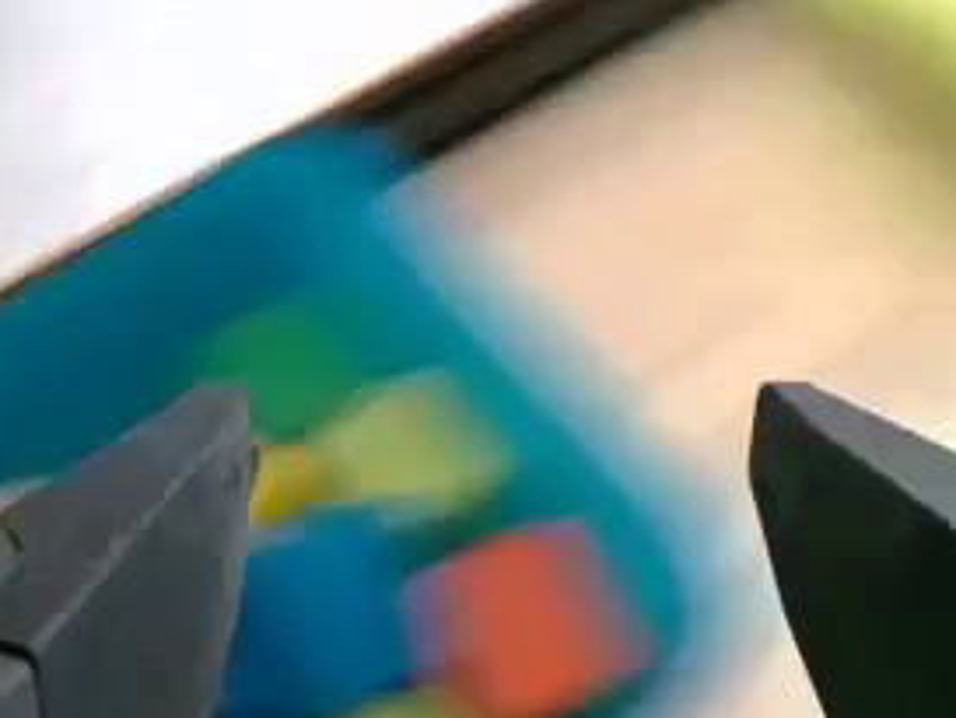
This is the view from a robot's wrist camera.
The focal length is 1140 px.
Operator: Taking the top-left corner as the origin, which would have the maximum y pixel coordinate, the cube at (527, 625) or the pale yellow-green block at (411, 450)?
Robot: the cube
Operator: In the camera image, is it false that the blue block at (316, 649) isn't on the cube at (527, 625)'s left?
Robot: yes
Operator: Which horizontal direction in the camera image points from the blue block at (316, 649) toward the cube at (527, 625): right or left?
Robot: right
